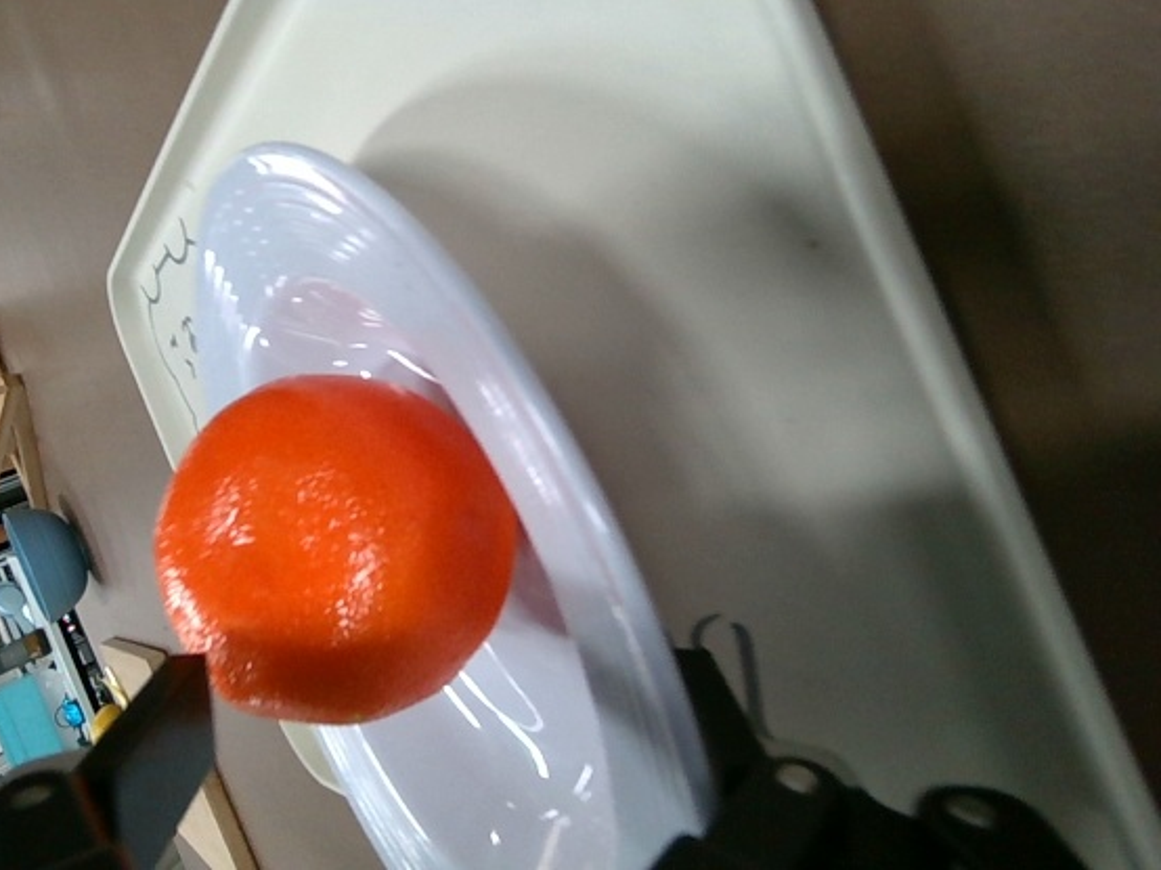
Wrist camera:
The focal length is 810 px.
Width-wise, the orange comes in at 7.4 cm.
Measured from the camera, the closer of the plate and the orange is the plate.
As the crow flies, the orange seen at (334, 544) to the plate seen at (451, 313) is 5.3 cm.
